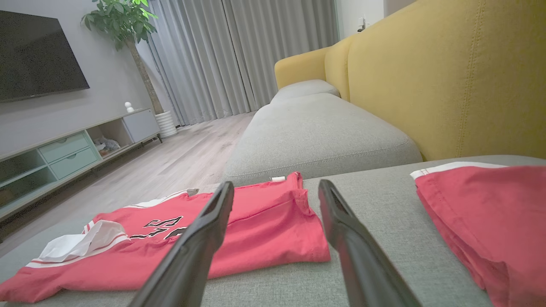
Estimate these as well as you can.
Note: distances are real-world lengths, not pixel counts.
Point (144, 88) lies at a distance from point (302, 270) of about 3.80 m.
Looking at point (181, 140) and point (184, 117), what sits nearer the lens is point (181, 140).
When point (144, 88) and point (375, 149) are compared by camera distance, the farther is point (144, 88).
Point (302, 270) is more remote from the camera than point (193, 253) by 0.13 m.
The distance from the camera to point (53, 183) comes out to 1.61 m.
